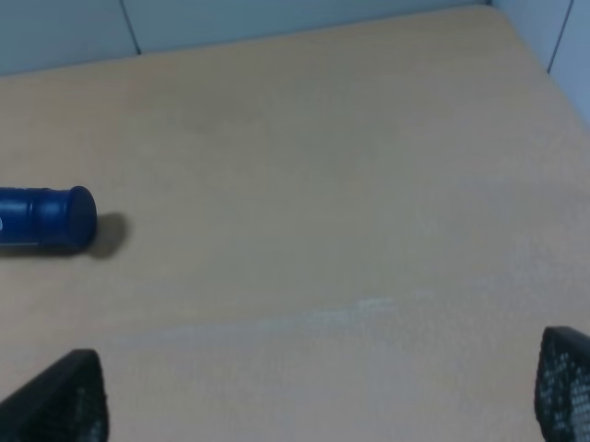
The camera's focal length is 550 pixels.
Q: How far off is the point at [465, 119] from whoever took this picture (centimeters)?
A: Roughly 57.4 cm
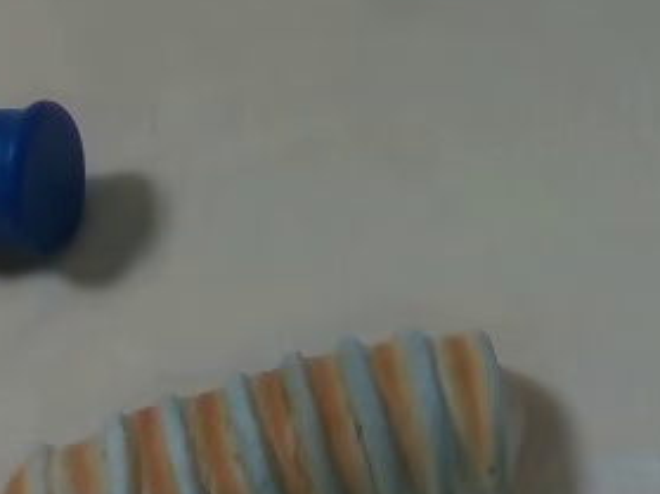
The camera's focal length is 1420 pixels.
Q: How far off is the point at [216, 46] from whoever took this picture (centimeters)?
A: Roughly 58.6 cm
